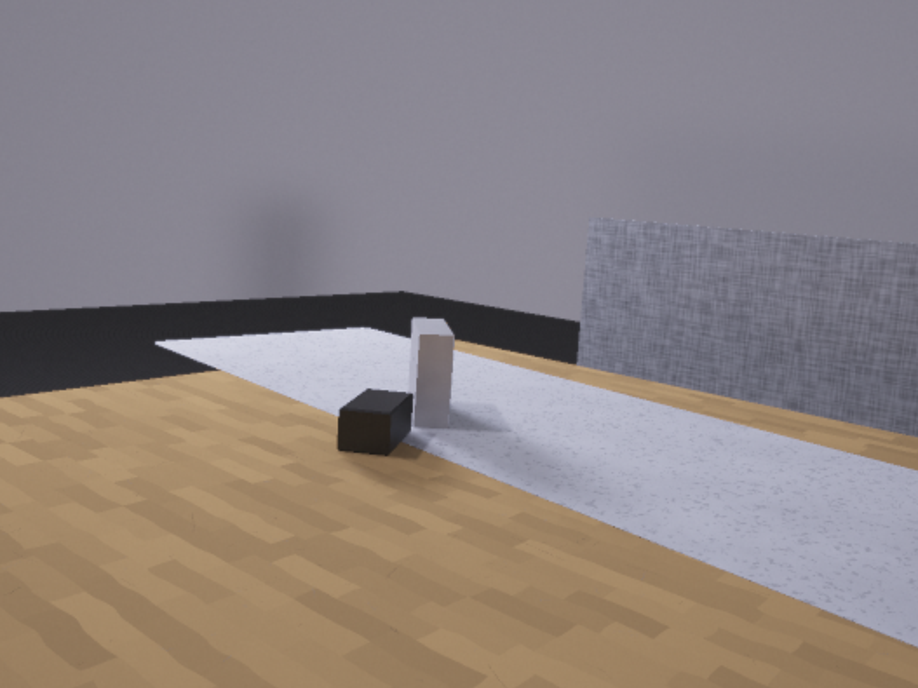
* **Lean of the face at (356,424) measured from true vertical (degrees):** 0
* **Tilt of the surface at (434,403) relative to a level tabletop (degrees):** 90
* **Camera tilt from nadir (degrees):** 80
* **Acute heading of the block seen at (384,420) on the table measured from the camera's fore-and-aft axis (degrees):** 10
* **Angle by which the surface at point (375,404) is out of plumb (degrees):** 88
